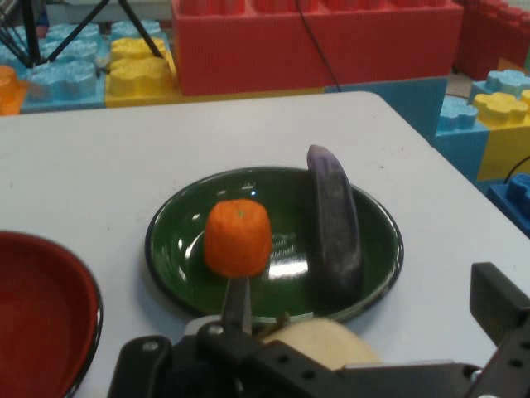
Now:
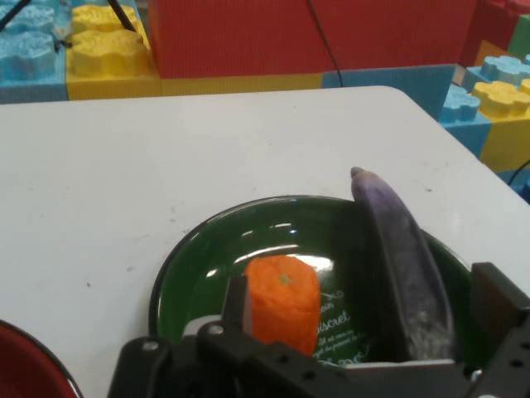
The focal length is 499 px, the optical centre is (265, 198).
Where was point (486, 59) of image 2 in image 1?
[490, 73]
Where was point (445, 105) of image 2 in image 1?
[444, 115]
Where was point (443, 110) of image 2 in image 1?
[441, 119]
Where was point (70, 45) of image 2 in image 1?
[109, 71]
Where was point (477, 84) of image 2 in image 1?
[478, 95]
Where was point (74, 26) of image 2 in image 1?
[112, 56]
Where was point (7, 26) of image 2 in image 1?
[57, 57]
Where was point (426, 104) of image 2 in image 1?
[422, 113]
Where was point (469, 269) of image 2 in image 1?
[387, 213]
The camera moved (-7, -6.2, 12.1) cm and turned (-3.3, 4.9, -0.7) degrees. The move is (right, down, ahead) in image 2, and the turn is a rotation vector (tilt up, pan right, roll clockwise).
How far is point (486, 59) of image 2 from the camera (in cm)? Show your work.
Match in image 1: (490, 73)
Lens distortion: small
With the camera's turn undone = (490, 73) rotated by (3.3, -4.9, 0.7) degrees = (445, 49)
Shift in x = 445 − 486 = -41 px
Pixels from centre = 445 − 265 = 180 px
Depth = (focal length × move right − pixels from centre × move ahead) ÷ shift = (499 × (-7) − 180 × 12.1) ÷ (-41) = (-3493 − 2178) ÷ (-41) = -5671 ÷ (-41) = 138.3 cm
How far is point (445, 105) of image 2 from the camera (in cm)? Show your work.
Match in image 1: (444, 115)
Lens distortion: small
With the camera's turn undone = (444, 115) rotated by (3.3, -4.9, 0.7) degrees = (400, 90)
Shift in x = 400 − 445 = -45 px
Pixels from centre = 400 − 265 = 135 px
Depth = (focal length × move right − pixels from centre × move ahead) ÷ shift = (499 × (-7) − 135 × 12.1) ÷ (-45) = (-3493 − 1633.5) ÷ (-45) = -5126.5 ÷ (-45) = 113.9 cm
